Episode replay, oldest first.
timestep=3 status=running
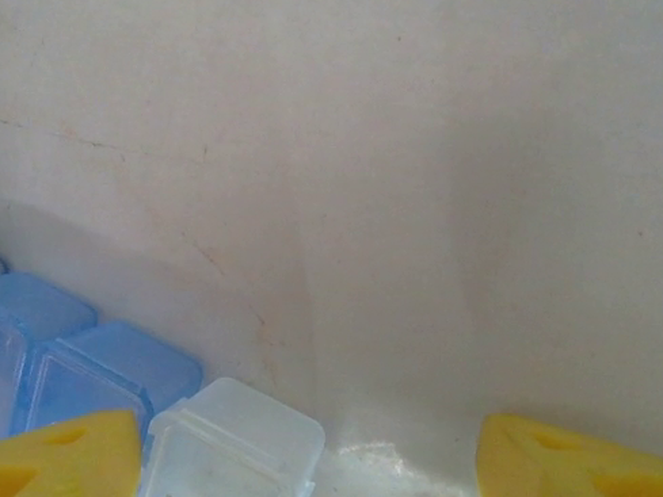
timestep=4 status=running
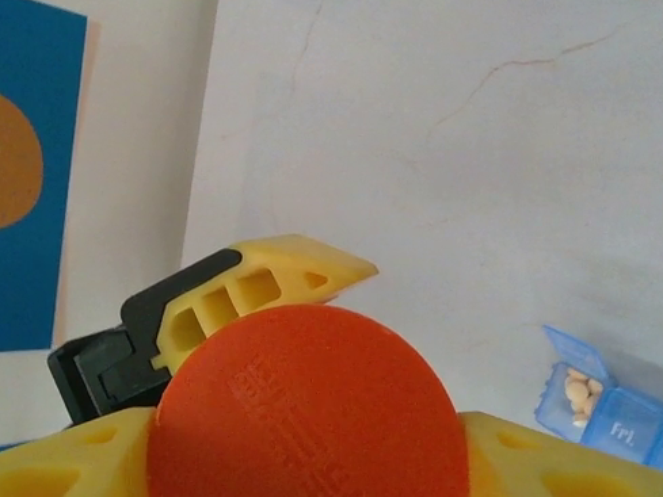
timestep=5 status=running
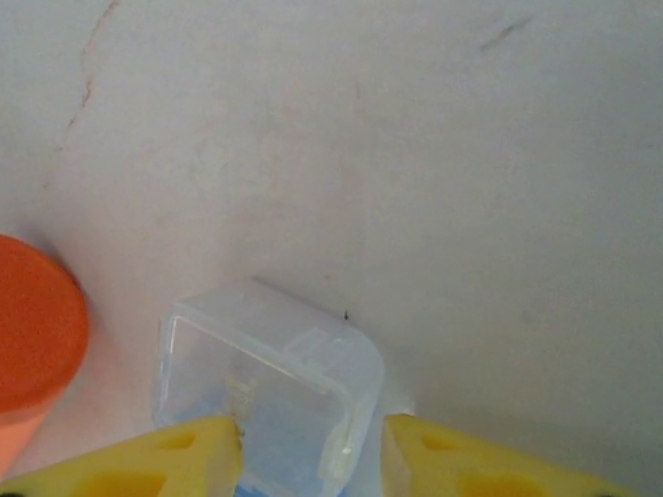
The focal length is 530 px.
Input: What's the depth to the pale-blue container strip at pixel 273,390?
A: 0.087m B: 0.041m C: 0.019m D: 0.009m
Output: A: 0.087m
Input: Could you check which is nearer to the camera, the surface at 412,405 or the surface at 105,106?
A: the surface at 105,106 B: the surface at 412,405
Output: B: the surface at 412,405
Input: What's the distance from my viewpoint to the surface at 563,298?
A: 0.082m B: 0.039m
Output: A: 0.082m
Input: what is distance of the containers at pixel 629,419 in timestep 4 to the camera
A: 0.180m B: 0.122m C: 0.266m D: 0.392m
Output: C: 0.266m
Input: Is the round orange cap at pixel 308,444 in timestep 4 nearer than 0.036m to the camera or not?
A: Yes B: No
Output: B: No
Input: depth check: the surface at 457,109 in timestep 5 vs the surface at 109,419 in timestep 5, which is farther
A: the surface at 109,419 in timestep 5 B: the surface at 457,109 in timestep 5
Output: A: the surface at 109,419 in timestep 5
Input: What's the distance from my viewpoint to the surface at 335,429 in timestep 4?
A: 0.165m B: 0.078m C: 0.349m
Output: B: 0.078m
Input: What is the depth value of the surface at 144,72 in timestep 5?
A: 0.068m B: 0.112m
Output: B: 0.112m
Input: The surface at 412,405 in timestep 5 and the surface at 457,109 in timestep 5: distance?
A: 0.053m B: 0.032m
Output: A: 0.053m
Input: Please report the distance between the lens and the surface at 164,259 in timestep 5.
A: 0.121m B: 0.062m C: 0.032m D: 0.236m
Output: A: 0.121m
